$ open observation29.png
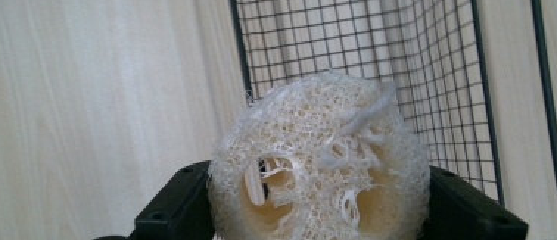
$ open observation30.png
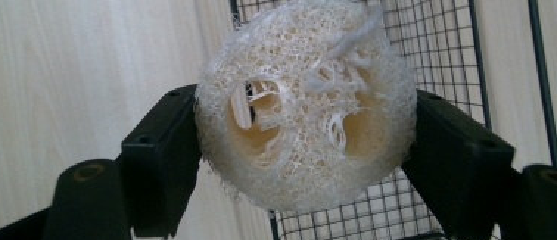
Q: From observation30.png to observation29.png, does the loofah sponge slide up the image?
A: no
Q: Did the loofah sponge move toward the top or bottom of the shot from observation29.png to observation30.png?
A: top
